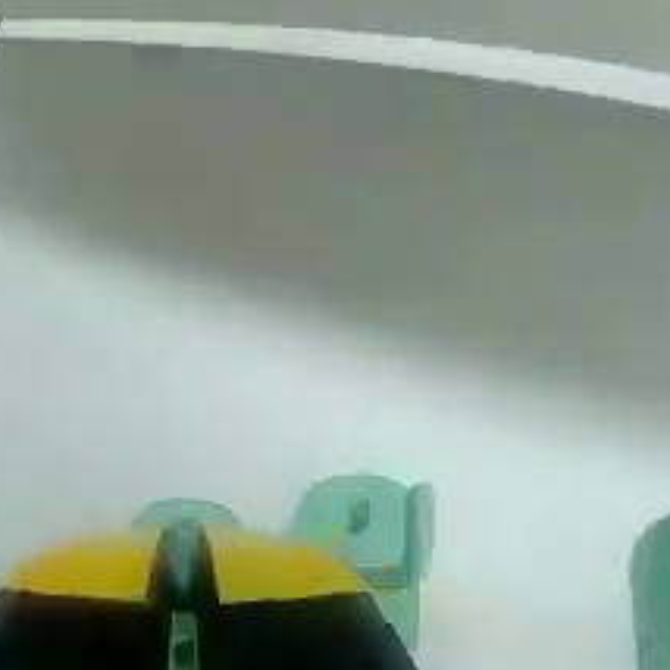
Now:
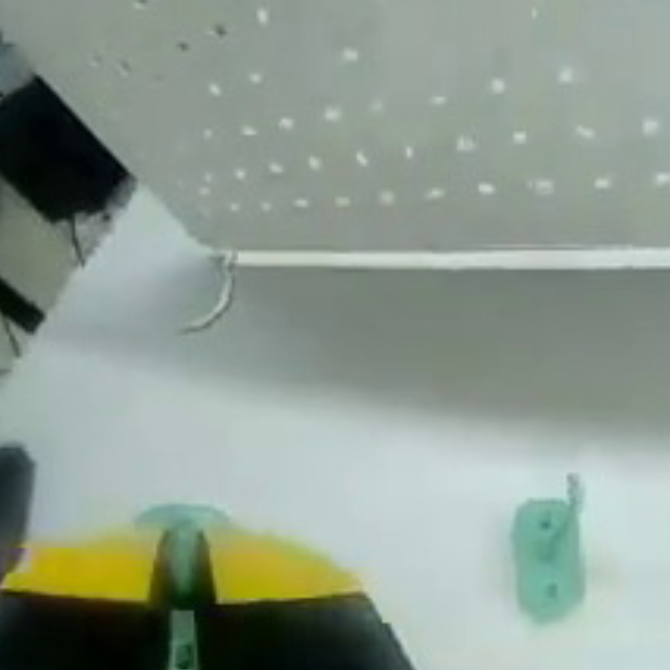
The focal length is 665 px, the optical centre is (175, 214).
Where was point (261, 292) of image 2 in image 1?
[9, 71]
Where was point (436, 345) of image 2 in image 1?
[217, 168]
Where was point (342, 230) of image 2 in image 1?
out of view
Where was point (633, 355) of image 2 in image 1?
[551, 237]
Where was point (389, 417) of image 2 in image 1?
[127, 276]
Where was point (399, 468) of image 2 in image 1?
[127, 363]
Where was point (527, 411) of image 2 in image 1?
[349, 303]
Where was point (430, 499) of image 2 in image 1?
[166, 429]
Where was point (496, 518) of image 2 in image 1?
[269, 489]
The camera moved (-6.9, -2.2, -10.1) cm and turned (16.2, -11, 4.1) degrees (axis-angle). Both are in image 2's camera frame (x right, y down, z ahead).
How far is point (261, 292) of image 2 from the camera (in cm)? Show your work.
Match in image 1: (9, 71)
Lens distortion: too large to triangulate
Depth: about 38.9 cm
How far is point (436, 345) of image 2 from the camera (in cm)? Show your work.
Match in image 1: (217, 168)
Lens distortion: too large to triangulate
Depth: about 27.9 cm
